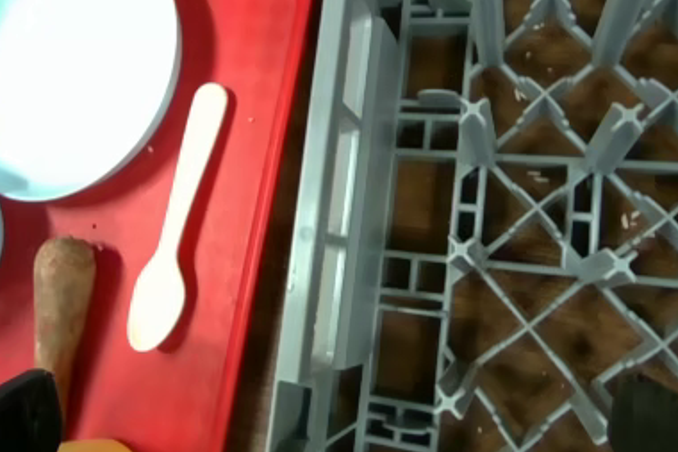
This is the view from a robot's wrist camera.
- gripper approach distance the white spoon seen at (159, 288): 21 cm.
- side shift to align with the white spoon: 10 cm left.
